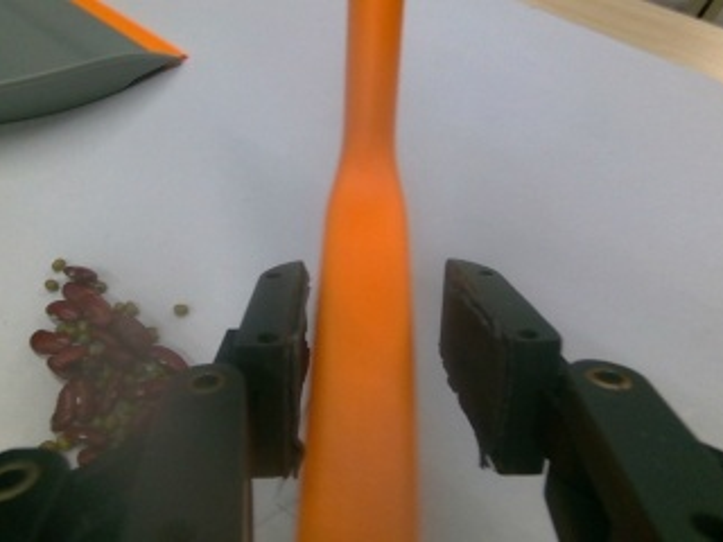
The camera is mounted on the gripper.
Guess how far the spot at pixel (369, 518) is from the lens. 7.0 centimeters from the camera.
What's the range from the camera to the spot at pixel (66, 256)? Roughly 19.1 centimeters from the viewpoint.
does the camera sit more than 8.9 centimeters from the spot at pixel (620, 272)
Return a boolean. true
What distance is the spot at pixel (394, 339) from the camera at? It's roughly 9.0 centimeters from the lens.
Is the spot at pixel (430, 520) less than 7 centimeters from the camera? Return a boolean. false
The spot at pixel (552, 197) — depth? Close to 22.5 centimeters.
